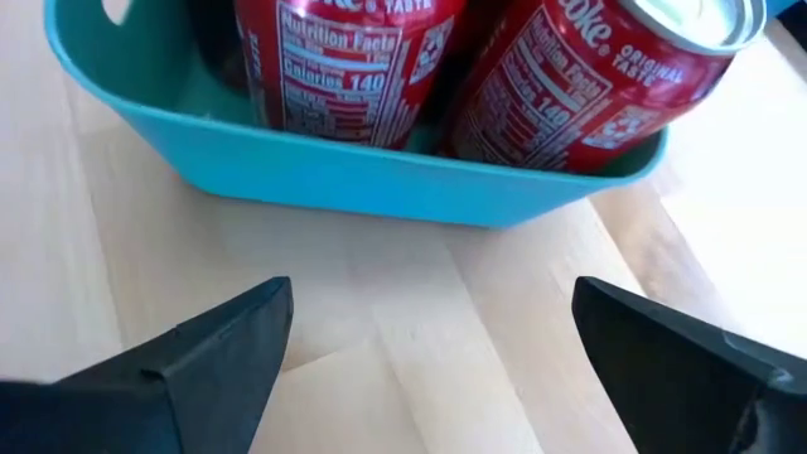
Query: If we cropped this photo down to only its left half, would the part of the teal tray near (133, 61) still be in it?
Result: Yes
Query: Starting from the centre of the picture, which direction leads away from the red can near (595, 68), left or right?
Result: Left
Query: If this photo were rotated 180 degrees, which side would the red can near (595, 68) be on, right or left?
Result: Left
